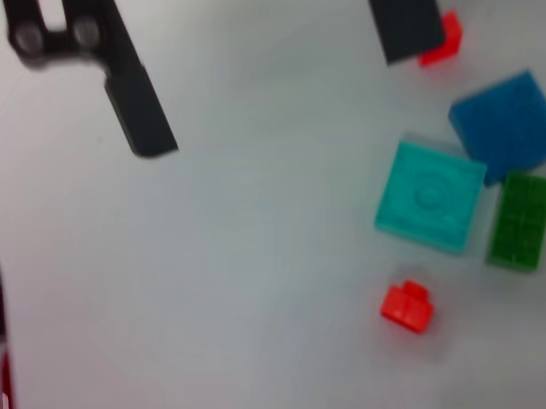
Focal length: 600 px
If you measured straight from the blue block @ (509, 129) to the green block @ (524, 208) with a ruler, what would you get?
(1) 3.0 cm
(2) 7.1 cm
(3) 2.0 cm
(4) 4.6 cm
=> (1)
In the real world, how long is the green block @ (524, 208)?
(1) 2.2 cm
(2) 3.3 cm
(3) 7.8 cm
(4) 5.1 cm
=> (2)
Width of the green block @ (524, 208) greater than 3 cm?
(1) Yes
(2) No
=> (2)
